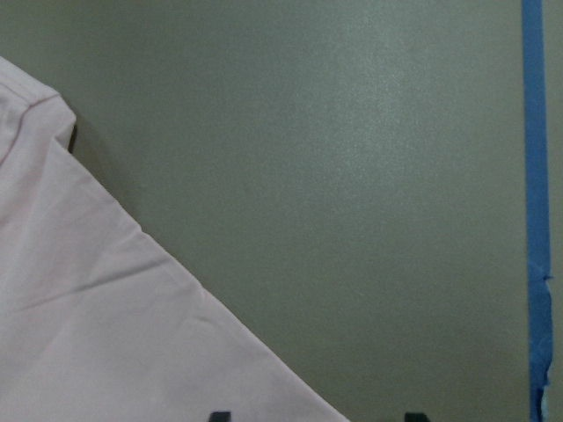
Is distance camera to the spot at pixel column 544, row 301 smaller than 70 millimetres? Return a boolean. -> false
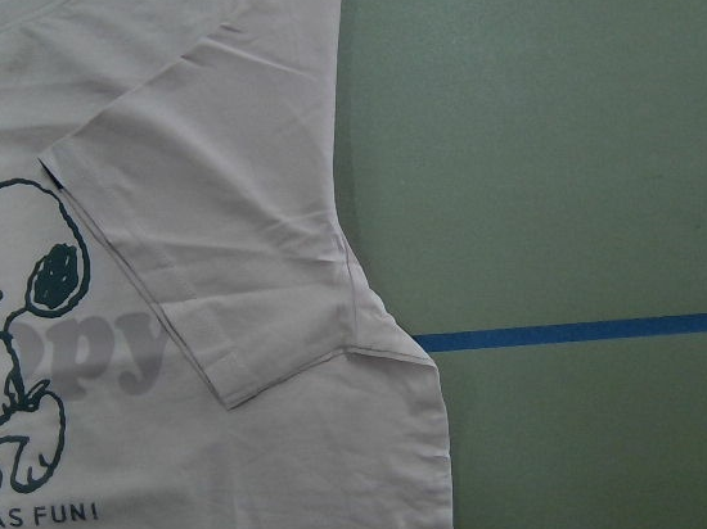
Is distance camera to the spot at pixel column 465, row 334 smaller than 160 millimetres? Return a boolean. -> false
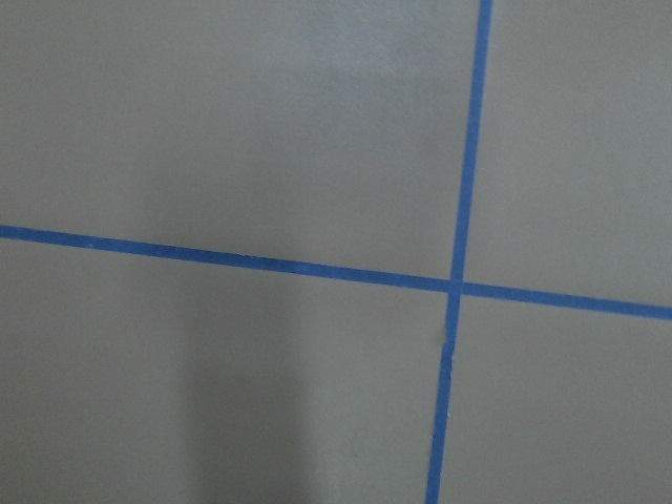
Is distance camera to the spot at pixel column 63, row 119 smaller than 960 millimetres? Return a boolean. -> true
